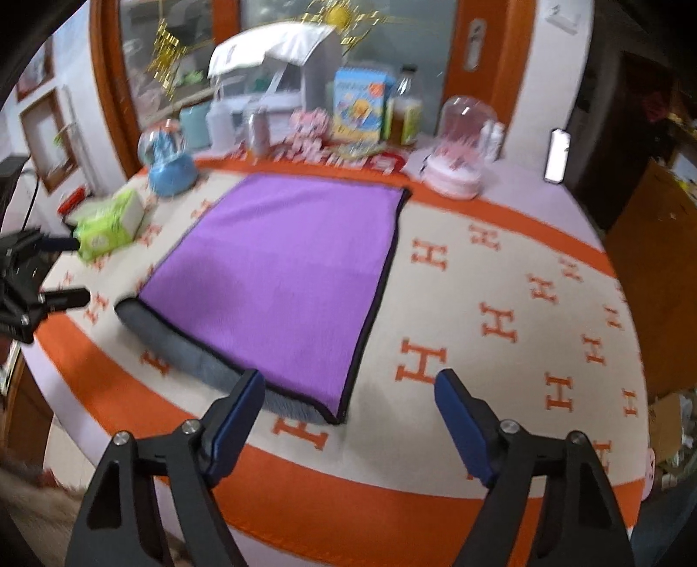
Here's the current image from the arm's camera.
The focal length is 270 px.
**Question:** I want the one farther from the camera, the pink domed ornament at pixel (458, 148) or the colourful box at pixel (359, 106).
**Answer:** the colourful box

